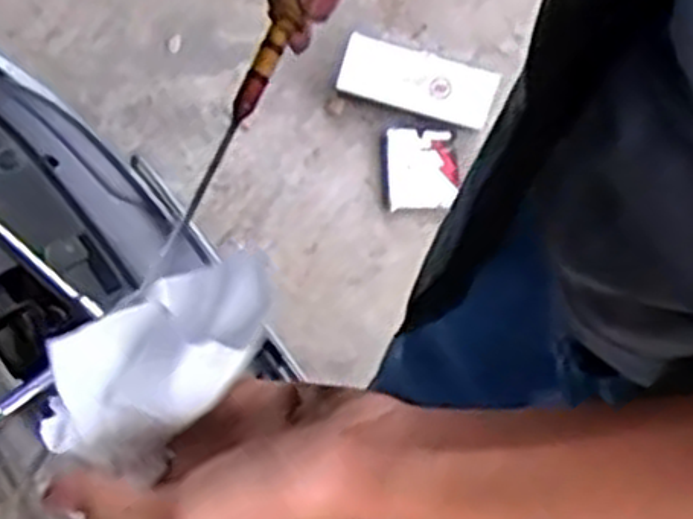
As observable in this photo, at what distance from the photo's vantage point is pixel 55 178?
780 millimetres

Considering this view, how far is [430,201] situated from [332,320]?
0.231m

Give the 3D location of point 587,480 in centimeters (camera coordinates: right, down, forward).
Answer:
(7.6, 7.0, 33.8)

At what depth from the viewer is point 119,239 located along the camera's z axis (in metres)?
0.755

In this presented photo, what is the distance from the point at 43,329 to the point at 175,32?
42.40 inches

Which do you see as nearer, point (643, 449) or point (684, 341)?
point (643, 449)

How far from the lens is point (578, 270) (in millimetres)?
463

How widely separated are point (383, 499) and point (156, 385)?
10.3 cm

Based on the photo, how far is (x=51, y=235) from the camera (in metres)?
0.729

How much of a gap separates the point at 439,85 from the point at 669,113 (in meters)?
1.218

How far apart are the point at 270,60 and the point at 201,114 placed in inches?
46.93

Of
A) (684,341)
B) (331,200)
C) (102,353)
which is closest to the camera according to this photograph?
(102,353)

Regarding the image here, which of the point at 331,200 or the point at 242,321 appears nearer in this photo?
the point at 242,321

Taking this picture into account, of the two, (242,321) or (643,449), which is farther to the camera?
(242,321)

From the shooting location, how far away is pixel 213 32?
168.9 centimetres

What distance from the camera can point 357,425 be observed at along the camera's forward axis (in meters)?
0.369

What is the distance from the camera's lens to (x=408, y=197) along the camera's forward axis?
156.6 centimetres

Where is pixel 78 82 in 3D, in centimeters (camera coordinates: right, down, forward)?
(-40.6, -26.6, 159.8)

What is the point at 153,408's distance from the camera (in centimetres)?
40.3

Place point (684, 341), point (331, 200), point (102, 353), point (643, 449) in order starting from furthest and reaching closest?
1. point (331, 200)
2. point (684, 341)
3. point (102, 353)
4. point (643, 449)

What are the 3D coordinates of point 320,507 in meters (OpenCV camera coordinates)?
(-0.009, 0.084, 0.352)

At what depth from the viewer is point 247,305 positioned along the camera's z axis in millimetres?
416
